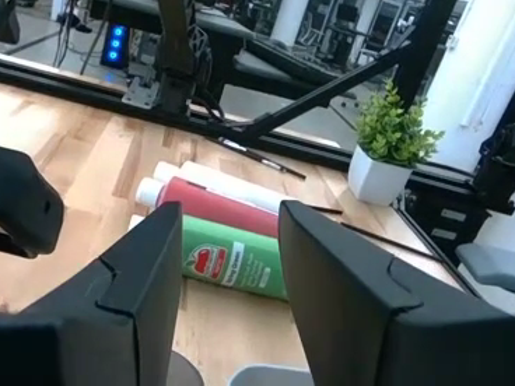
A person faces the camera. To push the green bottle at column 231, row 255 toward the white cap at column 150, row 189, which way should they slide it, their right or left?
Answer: right
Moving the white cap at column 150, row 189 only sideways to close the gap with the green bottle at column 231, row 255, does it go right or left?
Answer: right
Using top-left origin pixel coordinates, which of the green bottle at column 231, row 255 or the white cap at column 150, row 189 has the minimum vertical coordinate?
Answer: the white cap
